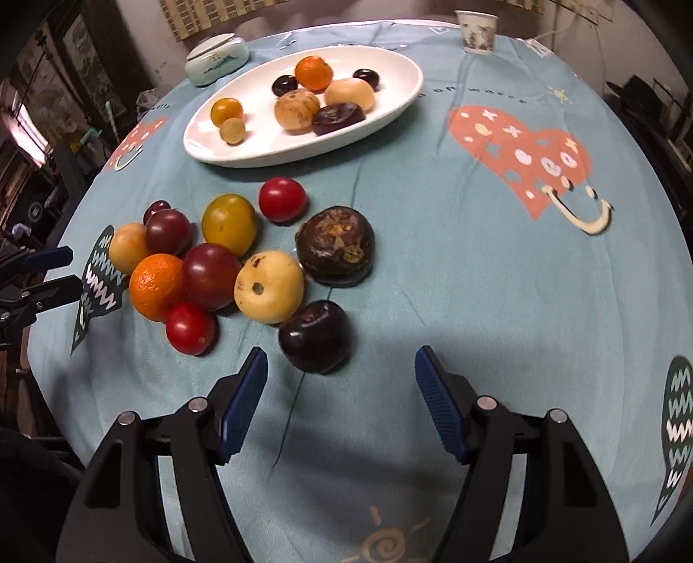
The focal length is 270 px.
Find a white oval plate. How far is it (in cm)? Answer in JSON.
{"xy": [282, 151], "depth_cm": 16.2}
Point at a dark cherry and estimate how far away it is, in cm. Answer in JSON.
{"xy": [314, 337], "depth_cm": 11.5}
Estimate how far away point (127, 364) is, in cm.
15.0
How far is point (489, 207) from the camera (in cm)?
15.5
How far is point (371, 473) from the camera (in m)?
0.106
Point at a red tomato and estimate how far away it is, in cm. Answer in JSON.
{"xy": [191, 327], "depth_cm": 13.1}
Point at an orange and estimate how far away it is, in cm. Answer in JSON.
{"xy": [157, 276], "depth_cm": 13.3}
